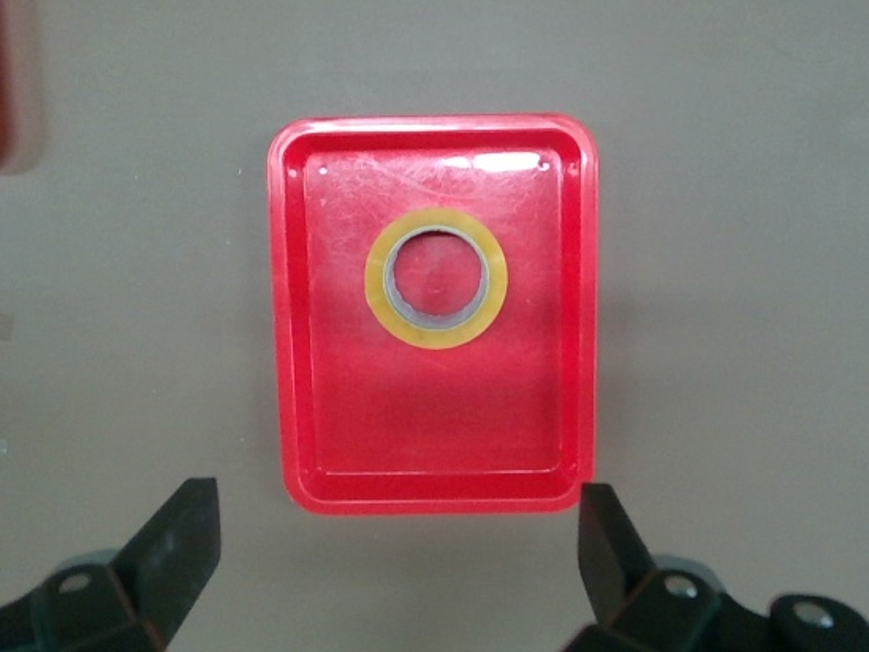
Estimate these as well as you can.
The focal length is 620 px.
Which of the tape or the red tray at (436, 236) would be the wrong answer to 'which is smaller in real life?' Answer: the red tray
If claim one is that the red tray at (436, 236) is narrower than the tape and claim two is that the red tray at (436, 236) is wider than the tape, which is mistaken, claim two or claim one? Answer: claim one
